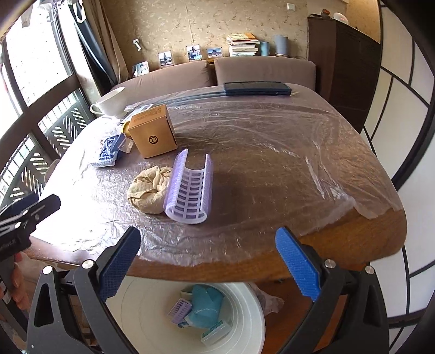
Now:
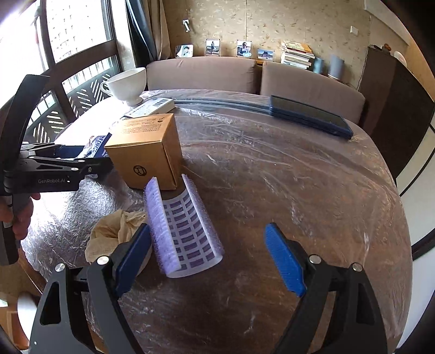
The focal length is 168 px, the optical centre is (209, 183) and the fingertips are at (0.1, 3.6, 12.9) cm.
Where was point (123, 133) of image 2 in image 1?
[137, 120]
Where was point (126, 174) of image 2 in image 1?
[144, 146]
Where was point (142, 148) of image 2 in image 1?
[154, 123]
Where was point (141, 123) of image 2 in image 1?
[146, 113]
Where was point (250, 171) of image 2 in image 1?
[221, 127]
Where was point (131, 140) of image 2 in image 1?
[145, 120]
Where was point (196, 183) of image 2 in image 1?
[189, 142]
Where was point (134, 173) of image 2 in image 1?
[149, 143]
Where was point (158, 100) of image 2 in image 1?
[143, 107]
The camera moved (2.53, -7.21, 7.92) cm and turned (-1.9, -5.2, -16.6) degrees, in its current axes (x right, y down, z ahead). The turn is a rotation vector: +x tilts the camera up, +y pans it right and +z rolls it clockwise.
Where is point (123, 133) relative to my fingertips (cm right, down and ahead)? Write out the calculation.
In image 1: (137, 120)
Lens distortion: significant, but it mostly cancels in the depth
With the camera's turn undone = (137, 120) rotated by (1.9, 5.2, 16.6) degrees = (174, 100)
Shift in x = 174 - 123 = 51 px
Pixels from centre = 174 - 209 = -35 px
Depth = (focal length * move right - pixels from centre * move ahead) / shift = (168 * 2.53 - (-35) * 7.92) / 51 = (425.04 - (-277.2)) / 51 = 702.24 / 51 = 13.8 cm
Right of the camera: about -8.0 cm
Down from the camera: about -4.8 cm
From the fingertips = (right, down, depth) - fingertips = (-8.0, -4.8, 13.8) - (0.1, 3.6, 12.9) = (-8.1, -8.4, 0.9) cm
Between the fingers? no
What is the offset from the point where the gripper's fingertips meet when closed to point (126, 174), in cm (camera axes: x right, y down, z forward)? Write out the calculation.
In image 1: (144, 146)
Lens distortion: small
With the camera's turn undone = (144, 146) rotated by (1.9, 5.2, 16.6) degrees = (174, 127)
Shift in x = 174 - 126 = 48 px
Pixels from centre = 174 - 209 = -35 px
Depth = (focal length * move right - pixels from centre * move ahead) / shift = (168 * 2.53 - (-35) * 7.92) / 48 = (425.04 - (-277.2)) / 48 = 702.24 / 48 = 14.6 cm
Right of the camera: about -7.8 cm
Down from the camera: about -0.9 cm
From the fingertips = (right, down, depth) - fingertips = (-7.8, -0.9, 14.6) - (0.1, 3.6, 12.9) = (-7.9, -4.5, 1.7) cm
Between the fingers? no
